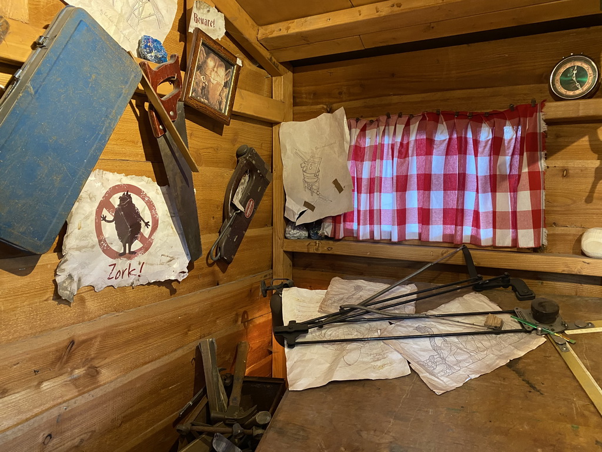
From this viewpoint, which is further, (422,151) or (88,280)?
(422,151)

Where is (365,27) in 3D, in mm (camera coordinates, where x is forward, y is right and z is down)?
(1517, 279, -849)

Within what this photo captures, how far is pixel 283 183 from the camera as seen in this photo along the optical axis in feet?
6.35

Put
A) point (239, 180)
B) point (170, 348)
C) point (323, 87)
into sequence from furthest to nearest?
point (323, 87) > point (239, 180) > point (170, 348)

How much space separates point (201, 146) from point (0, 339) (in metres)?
0.91

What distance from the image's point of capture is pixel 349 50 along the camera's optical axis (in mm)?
1716

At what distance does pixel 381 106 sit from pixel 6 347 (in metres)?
1.75

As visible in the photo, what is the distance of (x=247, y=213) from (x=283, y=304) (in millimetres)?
536

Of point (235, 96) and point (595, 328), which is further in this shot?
point (235, 96)

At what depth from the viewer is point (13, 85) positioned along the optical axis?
2.70 ft

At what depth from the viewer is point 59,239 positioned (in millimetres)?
1016

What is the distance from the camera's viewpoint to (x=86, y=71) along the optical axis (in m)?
0.92

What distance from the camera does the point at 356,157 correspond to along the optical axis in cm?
181

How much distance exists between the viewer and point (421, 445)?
0.78m

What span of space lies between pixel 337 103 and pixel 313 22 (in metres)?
0.46

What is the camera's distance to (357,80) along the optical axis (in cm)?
186

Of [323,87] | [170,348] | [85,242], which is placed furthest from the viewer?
[323,87]

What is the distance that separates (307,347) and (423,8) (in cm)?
131

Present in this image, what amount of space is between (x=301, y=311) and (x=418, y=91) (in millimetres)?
1214

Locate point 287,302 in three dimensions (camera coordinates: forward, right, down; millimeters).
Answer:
(1362, -53, 294)

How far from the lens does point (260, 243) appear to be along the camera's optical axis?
1.88m

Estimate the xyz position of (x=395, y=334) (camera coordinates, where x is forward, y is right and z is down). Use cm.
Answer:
(118, 32, 36)

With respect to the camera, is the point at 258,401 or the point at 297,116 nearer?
the point at 258,401
